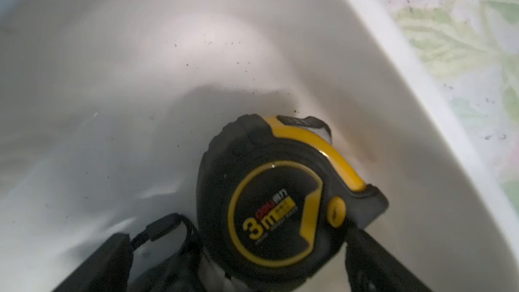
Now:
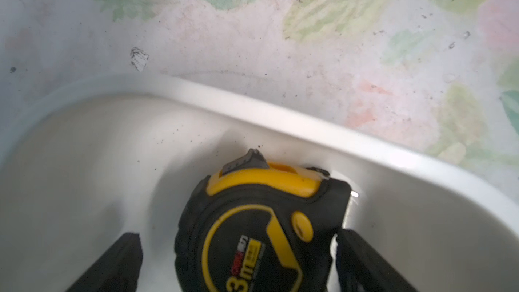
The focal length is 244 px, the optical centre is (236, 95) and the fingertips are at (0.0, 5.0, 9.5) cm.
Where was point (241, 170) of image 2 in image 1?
[310, 132]
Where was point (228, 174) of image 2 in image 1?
[295, 127]
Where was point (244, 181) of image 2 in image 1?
[312, 144]
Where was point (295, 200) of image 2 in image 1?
[343, 187]
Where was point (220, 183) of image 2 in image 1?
[286, 131]
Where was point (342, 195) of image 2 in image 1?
[379, 206]
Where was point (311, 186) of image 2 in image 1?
[358, 183]
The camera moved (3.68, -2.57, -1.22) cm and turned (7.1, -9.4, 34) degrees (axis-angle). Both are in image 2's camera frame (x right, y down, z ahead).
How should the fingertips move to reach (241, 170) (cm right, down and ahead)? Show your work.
In image 1: (310, 132)
Lens distortion: small
With the camera's turn undone = (310, 132) rotated by (-7.1, 9.4, -34) degrees = (374, 101)
Parallax in x = 374 - 241 = 133 px
Pixels from centre = 374 - 236 = 138 px
Depth = (focal length × move right - pixels from centre × move ahead) / parallax = (244 × 3.68 - 138 × (-1.22)) / 133 = (897.92 - (-168.36)) / 133 = 1066.28 / 133 = 8.0 cm
Right of the camera ≈ 0.2 cm
Down from the camera ≈ 2.3 cm
From the fingertips = (right, down, depth) - fingertips = (0.2, 2.3, 8.0) - (0.0, 5.0, 9.5) = (0.2, -2.7, -1.5) cm
Between the fingers? no
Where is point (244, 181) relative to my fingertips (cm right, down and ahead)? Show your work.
In image 1: (312, 144)
Lens distortion: small
With the camera's turn undone = (312, 144) rotated by (-7.1, 9.4, -34) degrees = (384, 111)
Parallax in x = 384 - 244 = 140 px
Pixels from centre = 384 - 236 = 148 px
Depth = (focal length × move right - pixels from centre × move ahead) / parallax = (244 × 3.68 - 148 × (-1.22)) / 140 = (897.92 - (-180.56)) / 140 = 1078.48 / 140 = 7.7 cm
Right of the camera ≈ 0.2 cm
Down from the camera ≈ 2.5 cm
From the fingertips = (right, down, depth) - fingertips = (0.2, 2.5, 7.7) - (0.0, 5.0, 9.5) = (0.2, -2.5, -1.8) cm
Between the fingers? no
